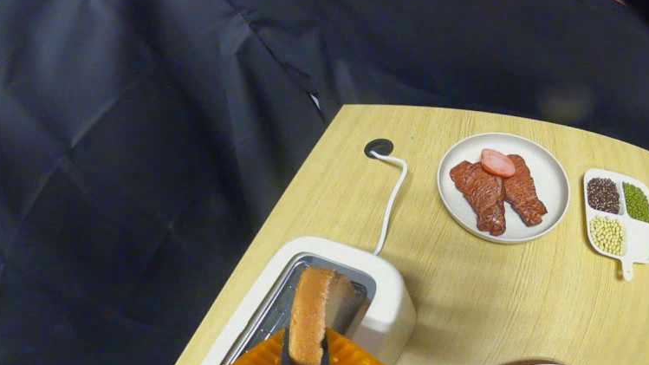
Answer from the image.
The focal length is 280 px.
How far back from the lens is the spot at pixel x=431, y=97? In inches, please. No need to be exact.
28 inches, roughly.
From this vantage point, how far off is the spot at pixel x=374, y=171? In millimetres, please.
The camera is 499 millimetres from the spot at pixel x=374, y=171.
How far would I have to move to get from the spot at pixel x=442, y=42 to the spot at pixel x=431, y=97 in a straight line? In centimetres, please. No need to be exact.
About 21 centimetres, straight-line.
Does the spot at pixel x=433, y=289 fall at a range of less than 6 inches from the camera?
No
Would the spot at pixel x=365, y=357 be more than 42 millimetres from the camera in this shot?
Yes
